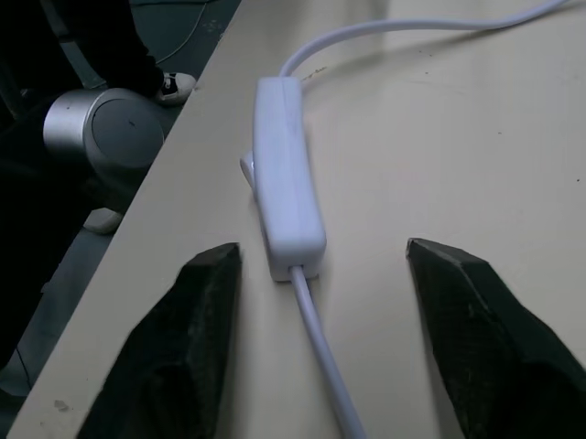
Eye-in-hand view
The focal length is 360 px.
Input: The switch at <288, 184> is how far from pixel <158, 272>?
Output: 0.048 metres
Input: Who's closer to the camera, pixel <363, 84> or pixel <158, 272>?
Output: pixel <158, 272>
Input: How far back from the lens is the switch at <288, 184>?
Output: 0.097 metres
Input: Can you estimate how far pixel <402, 258> is from pixel <401, 307>?
Output: 0.015 metres
